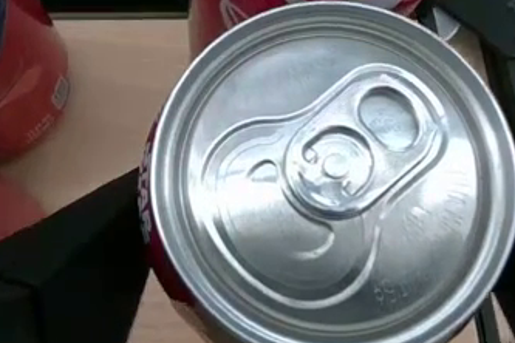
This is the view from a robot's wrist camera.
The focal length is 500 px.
the red Coca-Cola can located at (333, 178) camera range = 7.0 centimetres
the red Coca-Cola can located at (333, 178) up/down from approach axis (gripper frame) = 2.1 centimetres up
